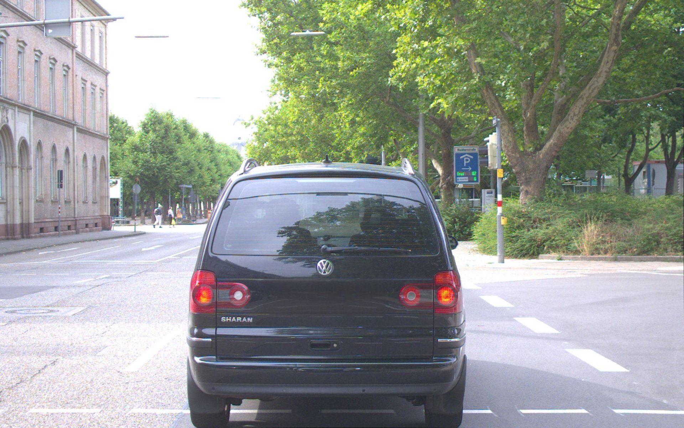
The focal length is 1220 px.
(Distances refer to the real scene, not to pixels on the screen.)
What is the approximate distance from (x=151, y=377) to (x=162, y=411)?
1679 mm

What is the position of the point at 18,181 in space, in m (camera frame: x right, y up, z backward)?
(-13.88, 1.23, -52.78)

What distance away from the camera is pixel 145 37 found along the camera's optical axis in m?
49.2

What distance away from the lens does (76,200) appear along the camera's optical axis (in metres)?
63.4

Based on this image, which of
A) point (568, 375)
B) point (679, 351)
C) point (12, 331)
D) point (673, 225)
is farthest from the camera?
point (673, 225)

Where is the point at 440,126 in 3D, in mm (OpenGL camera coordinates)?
(4530, 3694, -54916)

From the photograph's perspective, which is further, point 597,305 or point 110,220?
point 110,220

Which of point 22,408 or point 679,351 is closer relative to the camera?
point 22,408

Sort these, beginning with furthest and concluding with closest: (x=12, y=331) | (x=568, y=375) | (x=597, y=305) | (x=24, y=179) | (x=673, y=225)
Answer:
(x=24, y=179)
(x=673, y=225)
(x=597, y=305)
(x=12, y=331)
(x=568, y=375)

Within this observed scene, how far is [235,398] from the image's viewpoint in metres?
6.83

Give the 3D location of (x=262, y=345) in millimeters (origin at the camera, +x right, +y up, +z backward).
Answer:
(-435, -756, -6842)

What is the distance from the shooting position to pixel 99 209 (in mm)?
71168

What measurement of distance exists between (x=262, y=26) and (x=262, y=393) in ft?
150

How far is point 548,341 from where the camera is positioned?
12772mm

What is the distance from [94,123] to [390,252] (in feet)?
216

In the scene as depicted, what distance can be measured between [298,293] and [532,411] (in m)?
2.63

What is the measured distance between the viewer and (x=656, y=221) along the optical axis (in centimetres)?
2882

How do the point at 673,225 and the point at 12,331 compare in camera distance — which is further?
the point at 673,225

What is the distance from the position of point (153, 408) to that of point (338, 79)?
43372 mm

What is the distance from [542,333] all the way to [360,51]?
33.5 metres

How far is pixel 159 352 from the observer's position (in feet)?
38.4

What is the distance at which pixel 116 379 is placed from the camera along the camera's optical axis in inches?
398

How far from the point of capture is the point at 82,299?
1823 cm
